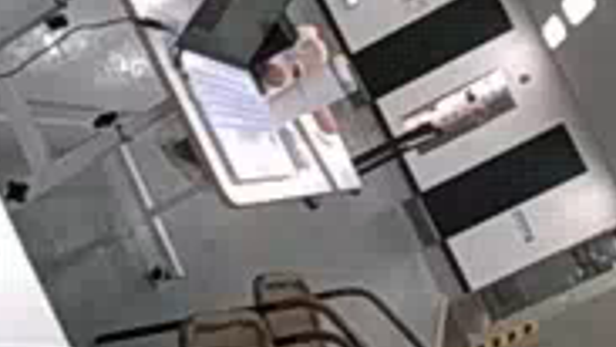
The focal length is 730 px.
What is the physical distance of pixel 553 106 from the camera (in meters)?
9.065

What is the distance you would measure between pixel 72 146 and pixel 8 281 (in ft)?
6.278

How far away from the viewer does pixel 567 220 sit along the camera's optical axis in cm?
952.1

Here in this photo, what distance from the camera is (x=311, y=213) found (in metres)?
4.742

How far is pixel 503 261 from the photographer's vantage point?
31.794ft

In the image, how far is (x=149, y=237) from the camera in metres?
2.441

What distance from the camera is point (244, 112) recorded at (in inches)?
54.26

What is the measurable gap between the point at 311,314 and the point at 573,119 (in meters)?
8.083

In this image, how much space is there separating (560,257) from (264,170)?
9048 millimetres

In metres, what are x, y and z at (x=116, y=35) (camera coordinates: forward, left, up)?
(3.228, 0.833, 0.606)

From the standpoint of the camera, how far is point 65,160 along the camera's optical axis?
1280mm

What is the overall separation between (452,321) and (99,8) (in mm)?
6205

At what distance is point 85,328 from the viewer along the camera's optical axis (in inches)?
73.79

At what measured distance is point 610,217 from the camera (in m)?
9.459

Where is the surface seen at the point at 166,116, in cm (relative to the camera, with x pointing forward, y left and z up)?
(124.0, 23.5, 9.7)

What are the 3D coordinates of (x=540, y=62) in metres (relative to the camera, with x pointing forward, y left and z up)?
(8.797, -2.857, 1.367)
